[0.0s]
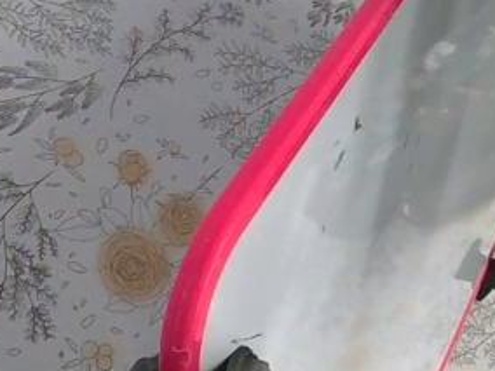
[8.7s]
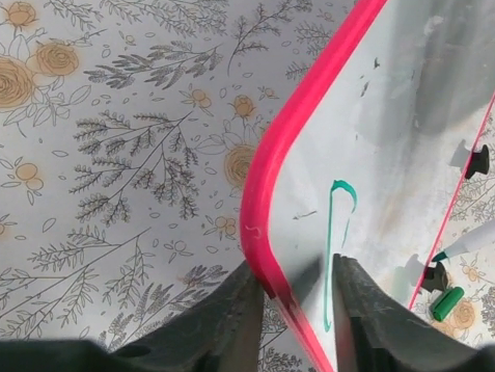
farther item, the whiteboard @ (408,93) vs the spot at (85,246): The spot at (85,246)
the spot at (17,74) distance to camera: 341 millimeters
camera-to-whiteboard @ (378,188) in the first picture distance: 195 millimeters
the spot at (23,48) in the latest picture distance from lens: 347 millimeters
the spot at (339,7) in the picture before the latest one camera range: 543 millimeters
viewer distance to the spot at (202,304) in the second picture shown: 99 millimeters
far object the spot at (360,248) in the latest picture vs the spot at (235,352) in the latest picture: The spot at (360,248) in the latest picture
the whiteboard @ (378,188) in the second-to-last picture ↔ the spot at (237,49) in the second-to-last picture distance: 300 millimeters
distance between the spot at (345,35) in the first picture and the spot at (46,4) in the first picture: 302 millimeters
